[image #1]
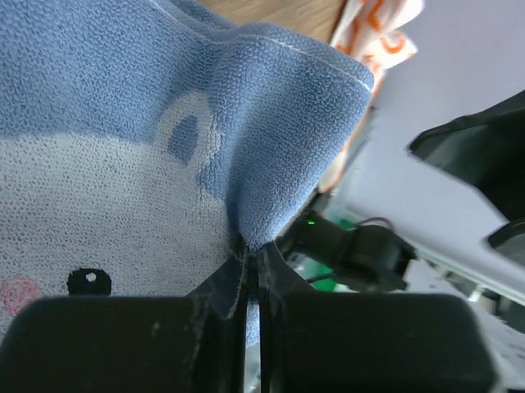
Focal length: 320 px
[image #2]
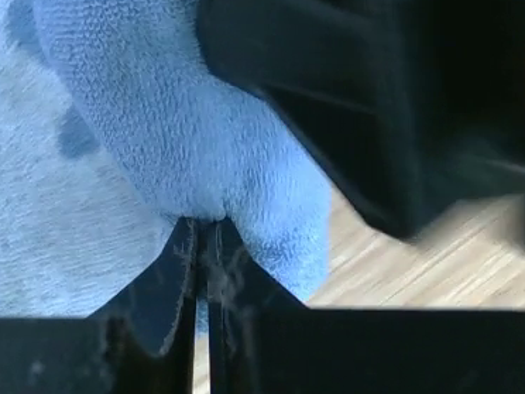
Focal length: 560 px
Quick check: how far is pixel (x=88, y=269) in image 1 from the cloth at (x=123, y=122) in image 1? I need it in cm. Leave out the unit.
5.5
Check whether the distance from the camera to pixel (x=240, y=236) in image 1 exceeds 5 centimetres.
yes
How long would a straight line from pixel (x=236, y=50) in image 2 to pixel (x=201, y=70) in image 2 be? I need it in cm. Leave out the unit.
1.7
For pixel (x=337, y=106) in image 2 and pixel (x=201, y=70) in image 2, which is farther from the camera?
pixel (x=201, y=70) in image 2
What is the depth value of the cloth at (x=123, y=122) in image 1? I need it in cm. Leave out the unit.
11.6
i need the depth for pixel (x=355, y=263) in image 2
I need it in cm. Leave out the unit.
19.1
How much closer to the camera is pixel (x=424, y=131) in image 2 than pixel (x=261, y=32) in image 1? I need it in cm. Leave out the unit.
5.8
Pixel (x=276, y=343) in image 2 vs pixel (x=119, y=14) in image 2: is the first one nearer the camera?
yes
